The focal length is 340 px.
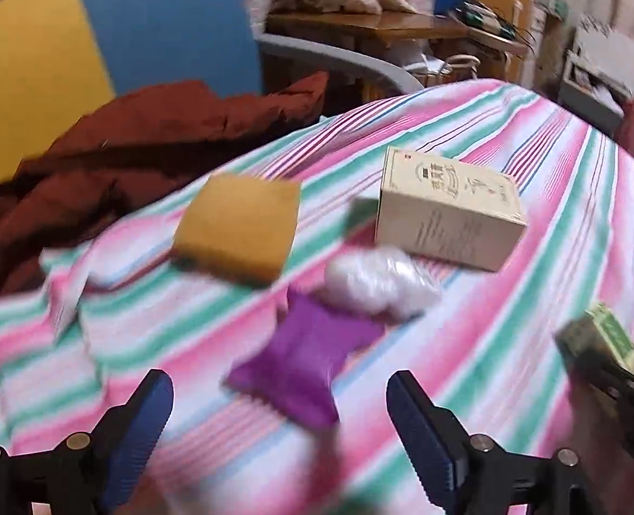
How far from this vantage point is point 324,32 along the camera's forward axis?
785 mm

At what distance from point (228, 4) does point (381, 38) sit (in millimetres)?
373

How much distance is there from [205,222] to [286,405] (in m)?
0.112

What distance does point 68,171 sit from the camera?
0.926ft

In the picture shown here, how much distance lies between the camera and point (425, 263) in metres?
0.217

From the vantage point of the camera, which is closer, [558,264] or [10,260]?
[558,264]

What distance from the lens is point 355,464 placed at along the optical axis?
13.4cm

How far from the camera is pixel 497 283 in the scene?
205 millimetres

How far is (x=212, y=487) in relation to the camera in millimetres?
121

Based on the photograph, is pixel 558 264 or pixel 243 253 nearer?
pixel 243 253

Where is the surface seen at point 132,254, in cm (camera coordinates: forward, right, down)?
(19.2, -11.8, -0.3)

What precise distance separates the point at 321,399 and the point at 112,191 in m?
0.303

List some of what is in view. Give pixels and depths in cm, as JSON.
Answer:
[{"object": "purple packet", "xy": [306, 364], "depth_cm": 14.1}, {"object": "cream box", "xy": [450, 217], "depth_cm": 19.1}, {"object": "yellow sponge", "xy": [240, 228], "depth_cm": 18.7}, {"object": "rust-brown cloth", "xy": [96, 185], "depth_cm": 29.2}, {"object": "white wad", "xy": [374, 283], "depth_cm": 16.4}]

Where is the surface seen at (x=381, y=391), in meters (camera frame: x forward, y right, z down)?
(0.159, 0.034, 0.068)

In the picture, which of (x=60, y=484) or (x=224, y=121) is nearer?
(x=60, y=484)

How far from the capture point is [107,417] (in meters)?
0.071

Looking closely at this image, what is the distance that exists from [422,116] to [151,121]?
0.988 ft

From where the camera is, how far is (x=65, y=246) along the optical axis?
0.932ft
